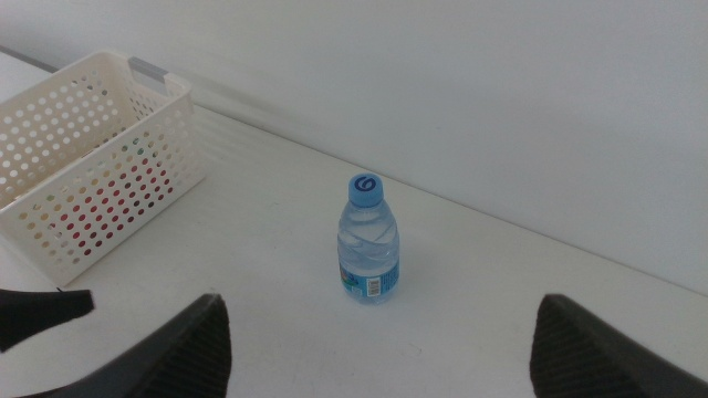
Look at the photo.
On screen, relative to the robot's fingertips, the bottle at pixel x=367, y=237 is higher.
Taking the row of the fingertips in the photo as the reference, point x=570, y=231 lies above it.
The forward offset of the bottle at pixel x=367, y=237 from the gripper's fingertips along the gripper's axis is 0.336m.
